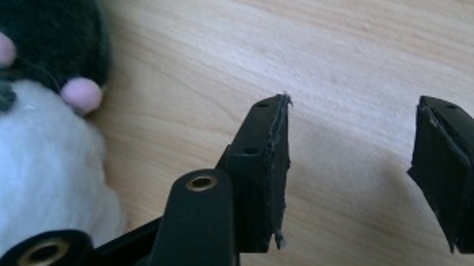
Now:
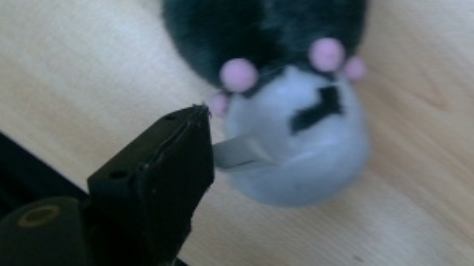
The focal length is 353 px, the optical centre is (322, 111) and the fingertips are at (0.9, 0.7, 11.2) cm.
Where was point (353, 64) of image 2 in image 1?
[74, 84]
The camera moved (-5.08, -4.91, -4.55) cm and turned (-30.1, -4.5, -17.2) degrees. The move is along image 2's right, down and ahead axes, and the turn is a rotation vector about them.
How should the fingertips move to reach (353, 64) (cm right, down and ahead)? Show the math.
Match in image 1: (74, 84)
Lens distortion: small
Corrected for the turn = (74, 84) rotated by (30.1, 4.5, 17.2) degrees = (108, -214)
Shift in y = -214 − 64 = -278 px
Pixels from centre = -214 − 111 = -325 px
Depth = (focal length × move down − pixels from centre × move ahead) / shift = (353 × (-4.91) − (-325) × (-4.55)) / (-278) = (-1733.23 − 1478.75) / (-278) = -3211.98 / (-278) = 11.6 cm
Right of the camera = (x − centre x) × depth / focal length = (353 − 322) × 11.6 / 353 = 1.0 cm
Down from the camera = (y − centre y) × depth / focal length = (64 − 111) × 11.6 / 353 = -1.5 cm
Offset = (right, down, depth) − fingertips = (1.0, -1.5, 11.6) − (0.9, 0.7, 11.2) = (0.1, -2.2, 0.4) cm
Between the fingers? no
